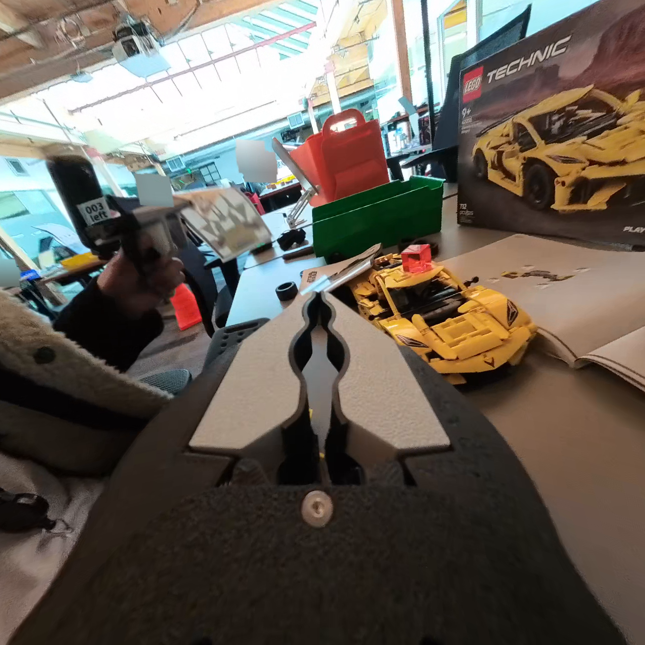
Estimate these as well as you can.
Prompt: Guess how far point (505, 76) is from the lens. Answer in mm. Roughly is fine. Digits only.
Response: 406

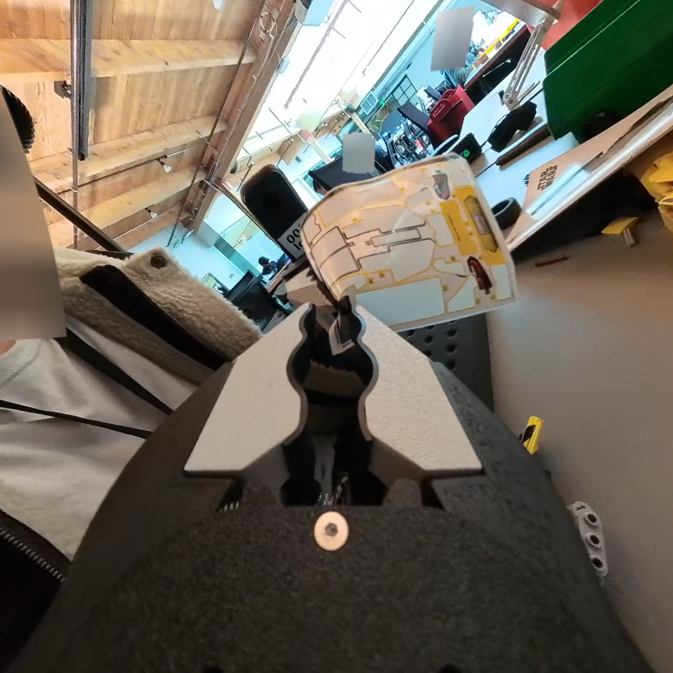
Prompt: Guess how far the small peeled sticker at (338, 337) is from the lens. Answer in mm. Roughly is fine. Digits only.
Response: 154

